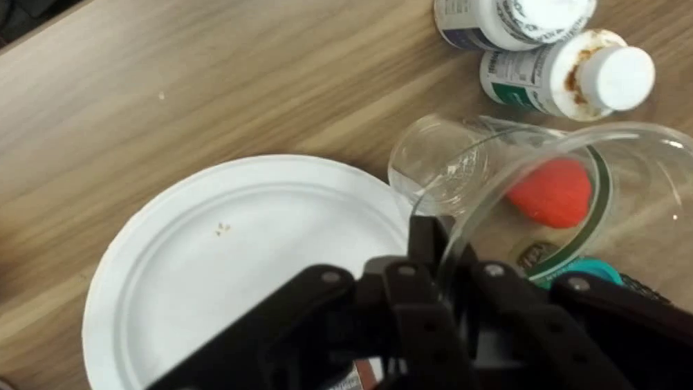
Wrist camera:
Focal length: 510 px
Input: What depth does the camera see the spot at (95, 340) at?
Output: Approx. 28.1 centimeters.
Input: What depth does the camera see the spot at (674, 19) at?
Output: Approx. 31.2 centimeters.
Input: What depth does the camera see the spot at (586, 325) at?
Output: Approx. 11.5 centimeters.
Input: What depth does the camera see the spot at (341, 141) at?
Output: Approx. 29.7 centimeters.
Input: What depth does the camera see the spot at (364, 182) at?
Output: Approx. 28.8 centimeters.
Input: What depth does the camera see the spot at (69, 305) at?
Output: Approx. 29.6 centimeters.
